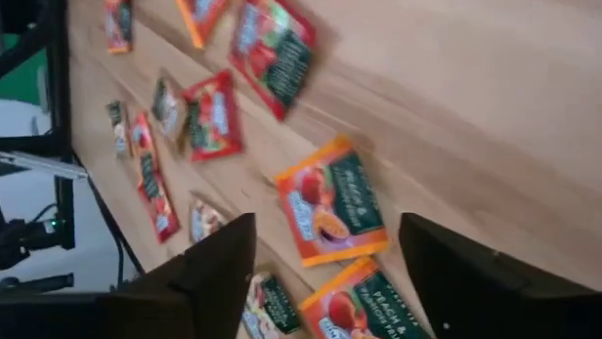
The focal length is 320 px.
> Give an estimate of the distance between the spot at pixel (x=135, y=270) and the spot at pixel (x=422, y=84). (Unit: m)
approximately 0.476 m
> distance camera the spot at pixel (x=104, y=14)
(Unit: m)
approximately 0.412 m
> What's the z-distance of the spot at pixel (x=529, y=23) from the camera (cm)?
approximately 11.5 cm
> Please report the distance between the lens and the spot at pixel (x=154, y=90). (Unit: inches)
approximately 13.3 in
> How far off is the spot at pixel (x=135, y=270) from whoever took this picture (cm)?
approximately 46.4 cm
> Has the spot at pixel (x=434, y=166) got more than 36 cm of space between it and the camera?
no
